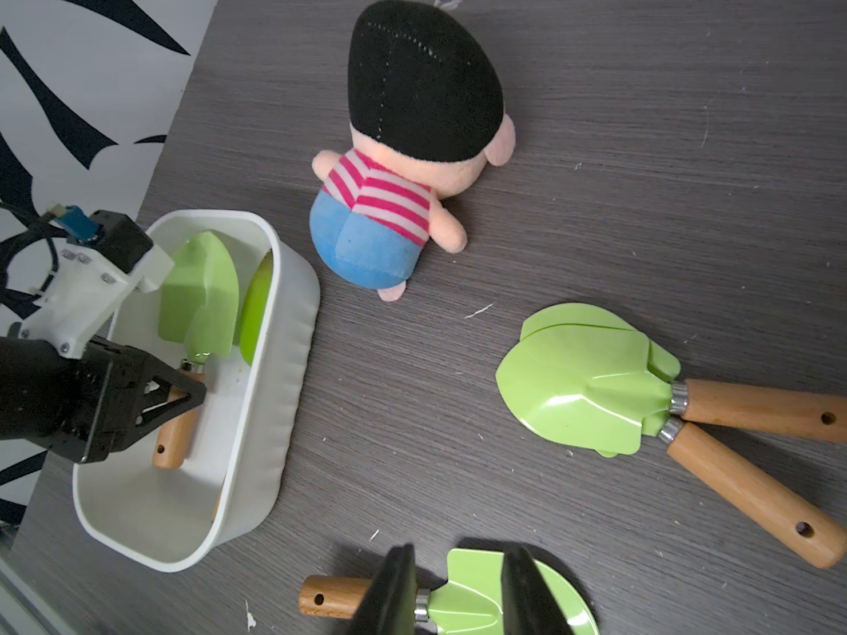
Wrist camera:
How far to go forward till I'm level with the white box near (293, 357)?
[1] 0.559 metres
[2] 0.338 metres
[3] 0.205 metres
3
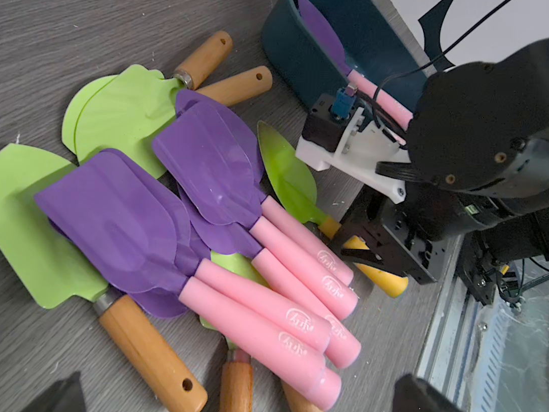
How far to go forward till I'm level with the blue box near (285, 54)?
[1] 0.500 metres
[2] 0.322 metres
2
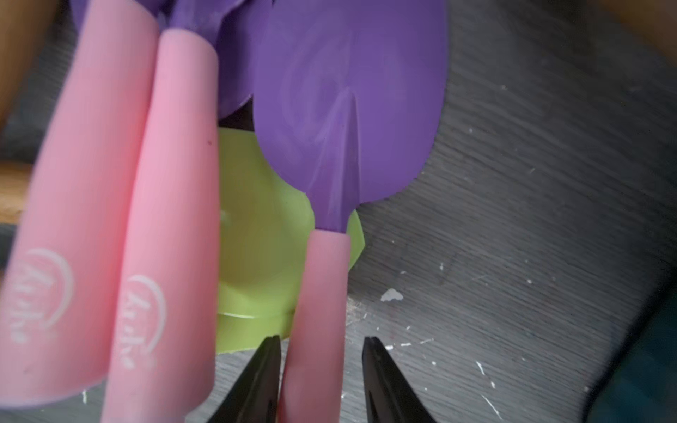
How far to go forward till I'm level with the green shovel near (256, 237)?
0.020 metres
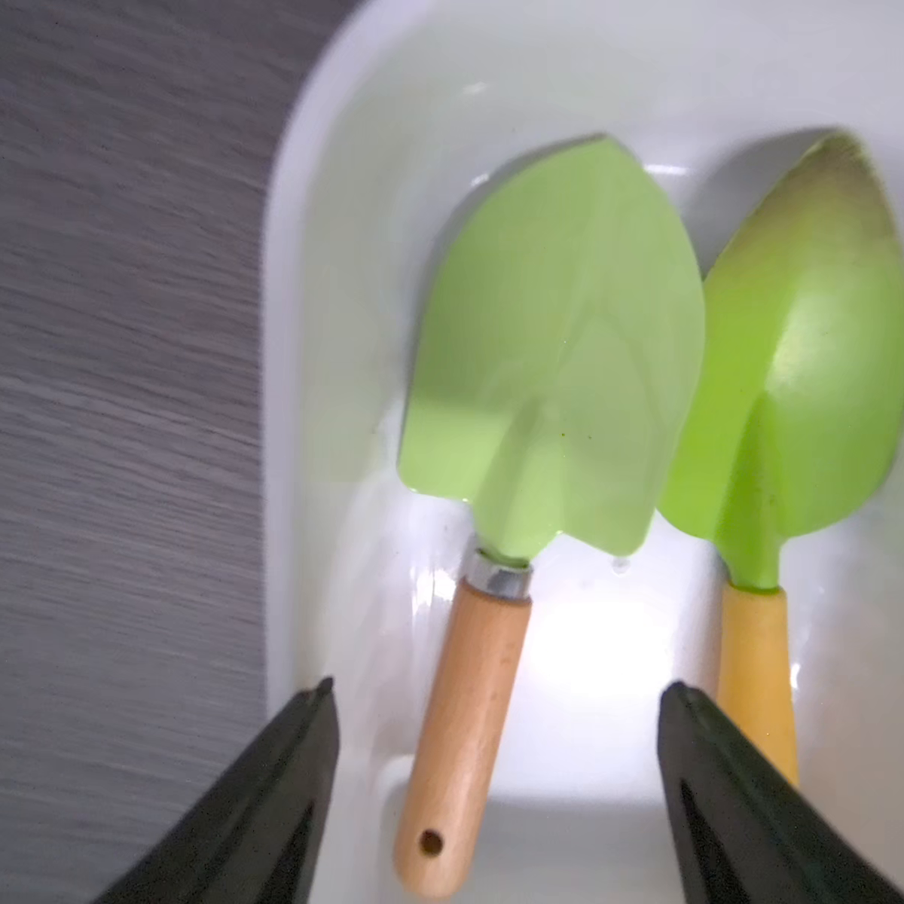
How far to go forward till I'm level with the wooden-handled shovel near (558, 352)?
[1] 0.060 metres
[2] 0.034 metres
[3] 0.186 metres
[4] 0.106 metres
1
